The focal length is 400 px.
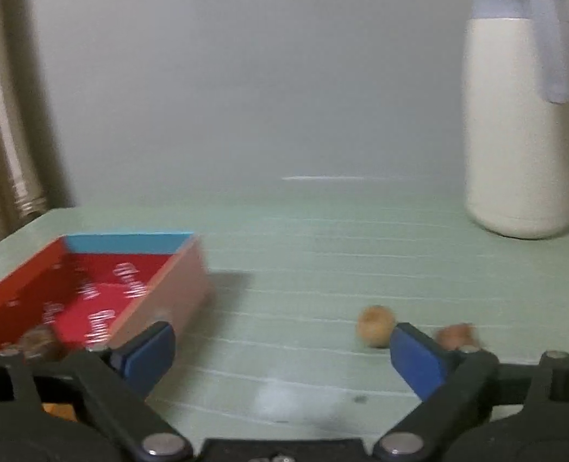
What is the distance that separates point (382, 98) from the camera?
471mm

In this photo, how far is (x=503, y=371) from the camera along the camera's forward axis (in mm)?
80

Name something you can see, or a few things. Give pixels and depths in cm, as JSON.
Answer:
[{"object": "tan small fruit", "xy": [373, 324], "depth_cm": 25.2}, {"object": "cream thermos jug", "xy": [520, 119], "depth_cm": 30.3}]

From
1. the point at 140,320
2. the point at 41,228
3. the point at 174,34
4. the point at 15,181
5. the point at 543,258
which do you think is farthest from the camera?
the point at 15,181

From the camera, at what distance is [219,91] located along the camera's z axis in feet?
1.786

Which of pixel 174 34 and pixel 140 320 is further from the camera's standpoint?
pixel 174 34

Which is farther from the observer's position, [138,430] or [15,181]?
[15,181]

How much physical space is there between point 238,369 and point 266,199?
0.322 meters

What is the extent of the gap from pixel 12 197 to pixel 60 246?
0.470 metres

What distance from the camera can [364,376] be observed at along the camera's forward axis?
239 mm

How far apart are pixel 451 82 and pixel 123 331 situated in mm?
432

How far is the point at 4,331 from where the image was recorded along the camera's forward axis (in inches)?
11.48

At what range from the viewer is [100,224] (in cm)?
56.5

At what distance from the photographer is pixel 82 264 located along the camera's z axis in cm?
38.5

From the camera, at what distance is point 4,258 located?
1.638 ft

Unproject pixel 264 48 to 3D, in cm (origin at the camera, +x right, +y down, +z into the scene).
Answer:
(-2.6, -24.1, 49.6)

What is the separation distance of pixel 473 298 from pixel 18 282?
1.299 ft

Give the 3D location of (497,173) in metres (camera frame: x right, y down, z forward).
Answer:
(0.200, -0.054, 0.341)
